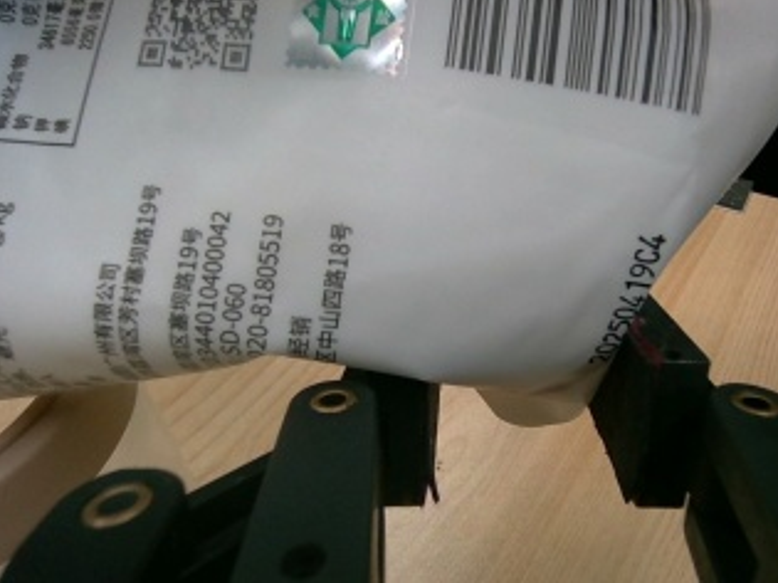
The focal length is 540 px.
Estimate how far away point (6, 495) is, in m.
0.087
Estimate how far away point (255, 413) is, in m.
0.213
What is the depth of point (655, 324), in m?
0.082
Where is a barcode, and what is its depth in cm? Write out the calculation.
Location: (606, 43)
Endpoints: (450, 21), (707, 53)
Size in pixels = √((707 − 450)² + (53 − 21)²) = 259 px
Physical size ≈ 2.9 cm
Distance from the camera = focal length × physical size / size in pixels = 540 × 2.9 / 259 = 6.0 cm
